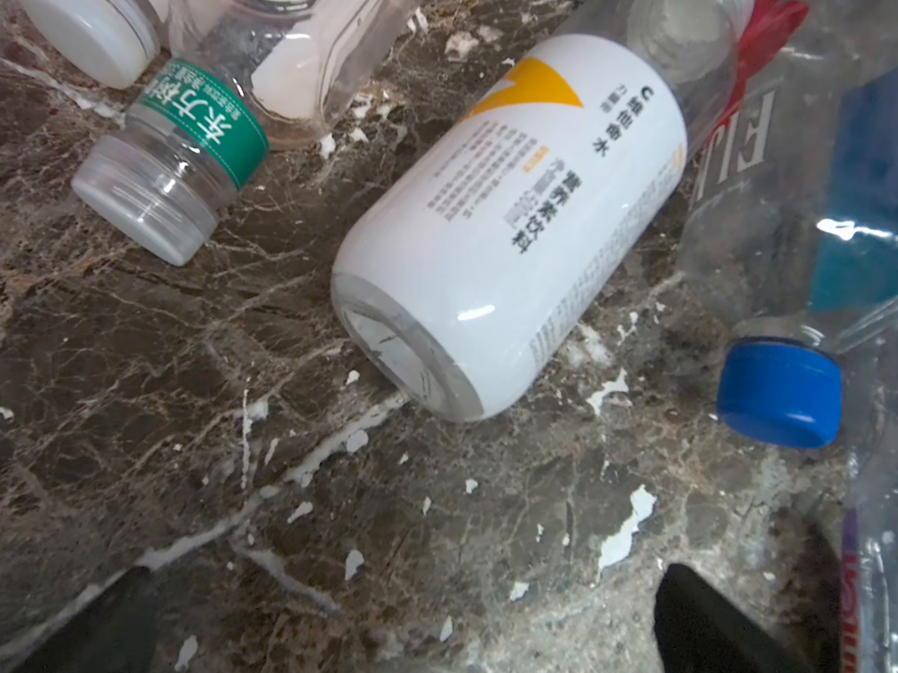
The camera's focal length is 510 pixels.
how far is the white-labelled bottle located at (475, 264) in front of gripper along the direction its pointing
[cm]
5.3 cm
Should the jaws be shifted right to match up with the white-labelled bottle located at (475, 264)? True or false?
true
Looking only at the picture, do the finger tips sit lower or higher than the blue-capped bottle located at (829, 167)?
lower
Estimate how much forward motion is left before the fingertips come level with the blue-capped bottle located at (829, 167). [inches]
3.6 in
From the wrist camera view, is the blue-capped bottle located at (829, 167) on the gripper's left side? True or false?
false
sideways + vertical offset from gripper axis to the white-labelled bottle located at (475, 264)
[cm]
right by 1.9 cm; up by 4.0 cm
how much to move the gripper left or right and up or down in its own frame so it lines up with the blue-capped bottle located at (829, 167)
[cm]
right by 13.1 cm; up by 5.3 cm
